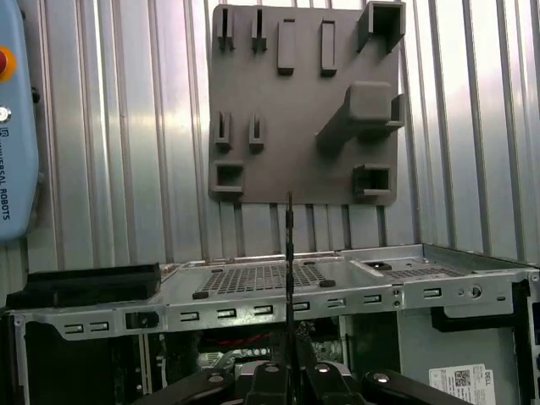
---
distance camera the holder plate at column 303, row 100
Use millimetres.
368 mm.
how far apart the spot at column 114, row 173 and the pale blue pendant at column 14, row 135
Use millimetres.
94 mm.
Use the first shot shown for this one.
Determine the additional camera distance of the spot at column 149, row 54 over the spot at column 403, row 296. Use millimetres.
166 mm.
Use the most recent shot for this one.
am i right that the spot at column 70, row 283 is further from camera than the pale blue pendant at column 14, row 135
No.
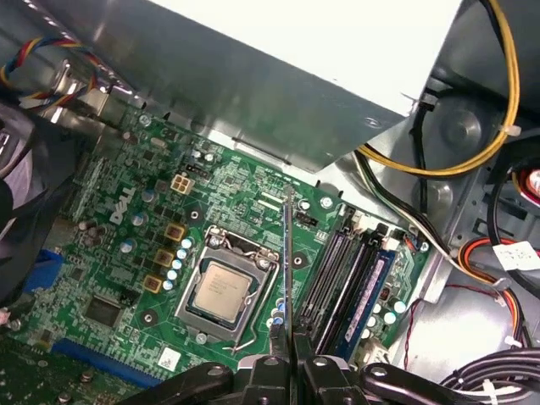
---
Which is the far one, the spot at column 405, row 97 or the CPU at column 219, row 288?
The CPU at column 219, row 288.
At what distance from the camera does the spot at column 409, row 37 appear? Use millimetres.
84 mm.
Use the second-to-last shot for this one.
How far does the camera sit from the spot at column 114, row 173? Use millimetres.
365 mm.
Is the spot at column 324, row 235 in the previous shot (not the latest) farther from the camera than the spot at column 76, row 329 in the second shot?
Yes.
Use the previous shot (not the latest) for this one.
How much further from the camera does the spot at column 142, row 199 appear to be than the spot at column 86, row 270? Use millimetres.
132 mm.
